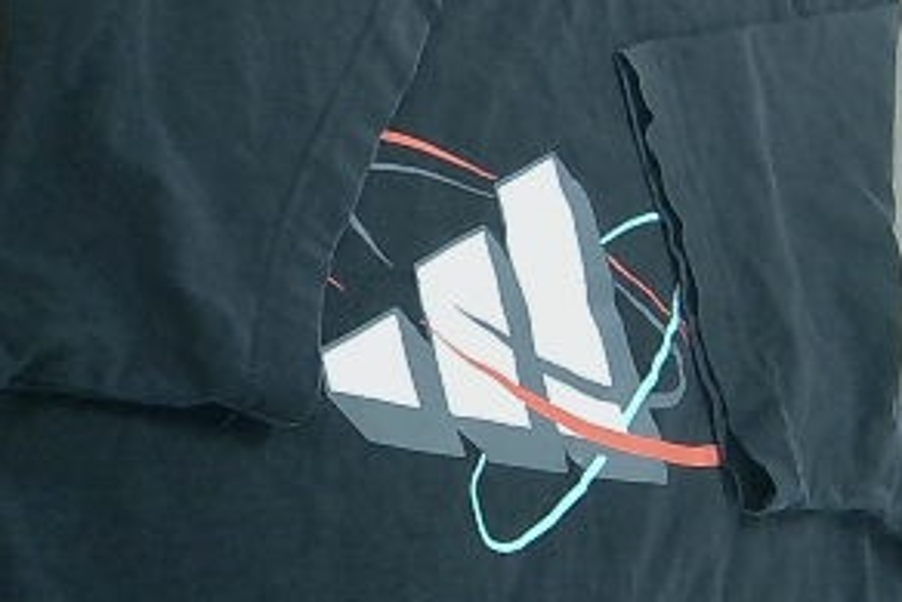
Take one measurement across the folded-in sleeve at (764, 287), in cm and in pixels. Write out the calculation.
Actual size ≈ 20.4 cm
Edges: (759, 25), (769, 510)
Size in pixels = √((769 - 759)² + (510 - 25)²) = 485 px
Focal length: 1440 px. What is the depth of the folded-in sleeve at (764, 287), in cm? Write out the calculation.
Depth = focal length · actual size / size in pixels = 1440 · 20.4 / 485 = 60.6 cm
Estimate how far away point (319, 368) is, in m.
0.424
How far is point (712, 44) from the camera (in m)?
0.582
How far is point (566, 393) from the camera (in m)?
0.506
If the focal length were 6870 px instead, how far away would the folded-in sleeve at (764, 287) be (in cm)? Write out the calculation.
Depth = focal length · actual size / size in pixels = 6870 · 20.4 / 485 = 289.0 cm
